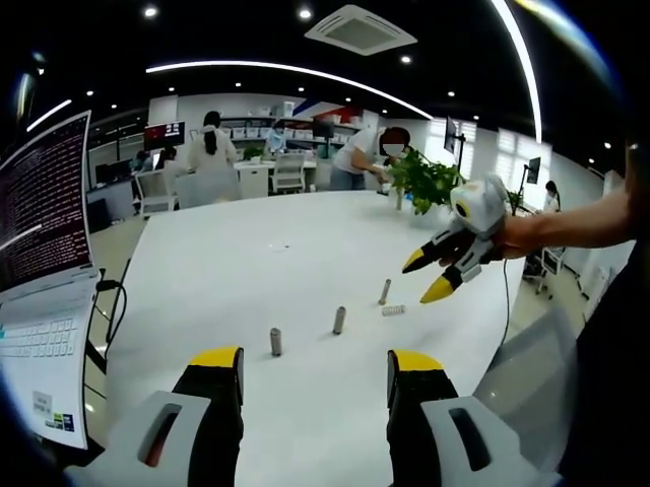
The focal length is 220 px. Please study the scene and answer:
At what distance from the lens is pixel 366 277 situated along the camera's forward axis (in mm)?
519

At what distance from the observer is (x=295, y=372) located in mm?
281

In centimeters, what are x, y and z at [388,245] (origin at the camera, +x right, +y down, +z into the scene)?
(23.3, -2.7, 70.3)

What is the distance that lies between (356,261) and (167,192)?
7.154 feet

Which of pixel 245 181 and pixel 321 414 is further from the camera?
pixel 245 181

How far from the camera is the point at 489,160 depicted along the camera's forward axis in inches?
149.47

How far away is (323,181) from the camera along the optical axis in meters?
2.48

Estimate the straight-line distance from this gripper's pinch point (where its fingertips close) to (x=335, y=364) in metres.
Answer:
0.22

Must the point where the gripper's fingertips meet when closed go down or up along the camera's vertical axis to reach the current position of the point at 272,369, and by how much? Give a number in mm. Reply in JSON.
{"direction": "down", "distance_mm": 115}

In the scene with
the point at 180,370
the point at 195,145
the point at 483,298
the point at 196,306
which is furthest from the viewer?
the point at 195,145

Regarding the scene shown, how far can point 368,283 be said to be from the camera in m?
0.50

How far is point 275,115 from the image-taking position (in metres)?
4.85

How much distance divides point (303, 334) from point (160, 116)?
248.34 inches

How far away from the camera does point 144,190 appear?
1.78m

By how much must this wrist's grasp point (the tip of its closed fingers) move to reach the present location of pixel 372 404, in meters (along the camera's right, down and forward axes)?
(0.069, 0.150, 0.121)

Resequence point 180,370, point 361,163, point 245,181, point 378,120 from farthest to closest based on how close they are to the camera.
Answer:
point 378,120 → point 245,181 → point 361,163 → point 180,370

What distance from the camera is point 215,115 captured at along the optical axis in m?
1.84

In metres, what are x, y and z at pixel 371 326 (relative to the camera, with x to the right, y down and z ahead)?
(0.096, 0.136, 0.375)

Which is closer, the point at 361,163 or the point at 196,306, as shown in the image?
the point at 196,306

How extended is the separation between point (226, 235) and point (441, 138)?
251.36 inches

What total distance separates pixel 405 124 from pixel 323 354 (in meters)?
7.39

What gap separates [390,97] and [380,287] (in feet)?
18.70

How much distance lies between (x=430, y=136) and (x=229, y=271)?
262.89 inches

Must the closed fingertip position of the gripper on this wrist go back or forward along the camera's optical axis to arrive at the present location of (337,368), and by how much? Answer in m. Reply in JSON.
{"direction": "forward", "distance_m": 0.176}

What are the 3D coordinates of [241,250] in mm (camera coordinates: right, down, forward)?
(-228, -9, 598)

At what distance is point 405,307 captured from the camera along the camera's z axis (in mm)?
422
